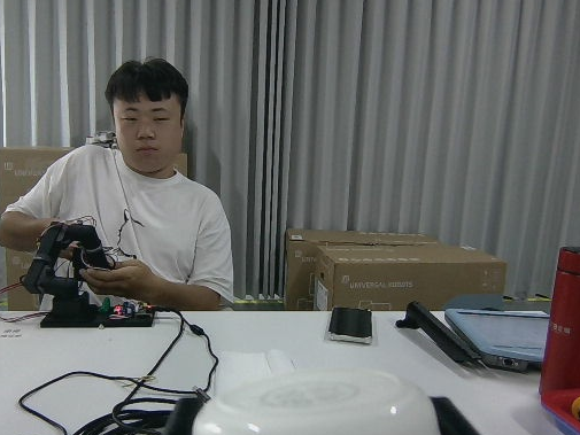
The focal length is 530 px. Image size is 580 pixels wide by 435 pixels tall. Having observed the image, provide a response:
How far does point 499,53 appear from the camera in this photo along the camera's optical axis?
341.4 cm

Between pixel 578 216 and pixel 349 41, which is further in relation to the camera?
pixel 578 216

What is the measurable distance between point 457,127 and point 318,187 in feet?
3.173

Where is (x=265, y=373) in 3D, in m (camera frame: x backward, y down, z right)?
(-0.806, 0.238, -0.037)

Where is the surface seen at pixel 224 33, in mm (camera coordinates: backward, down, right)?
(-3138, -1074, -383)

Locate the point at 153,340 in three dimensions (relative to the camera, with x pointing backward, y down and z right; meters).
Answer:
(-0.916, 0.213, -0.237)

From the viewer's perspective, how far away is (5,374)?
764 millimetres

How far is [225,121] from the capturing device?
323.2 centimetres

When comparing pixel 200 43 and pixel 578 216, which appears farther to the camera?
pixel 578 216

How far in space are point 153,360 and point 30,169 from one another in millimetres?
2122

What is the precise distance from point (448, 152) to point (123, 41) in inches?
82.54

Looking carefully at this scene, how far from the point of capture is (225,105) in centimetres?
321.5

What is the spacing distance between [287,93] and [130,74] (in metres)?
2.042

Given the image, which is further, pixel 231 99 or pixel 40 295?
pixel 231 99

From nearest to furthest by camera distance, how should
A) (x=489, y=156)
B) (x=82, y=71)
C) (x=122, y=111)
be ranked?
(x=122, y=111) < (x=82, y=71) < (x=489, y=156)

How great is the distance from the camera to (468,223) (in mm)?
3566

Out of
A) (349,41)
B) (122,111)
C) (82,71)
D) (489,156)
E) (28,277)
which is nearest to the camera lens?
(28,277)

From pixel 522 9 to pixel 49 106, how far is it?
2.907 metres

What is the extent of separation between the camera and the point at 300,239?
122.89 inches

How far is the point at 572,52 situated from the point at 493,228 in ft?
4.005

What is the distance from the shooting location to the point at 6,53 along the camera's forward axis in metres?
2.944

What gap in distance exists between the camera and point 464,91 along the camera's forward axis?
11.243ft

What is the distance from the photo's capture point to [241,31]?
10.338 feet
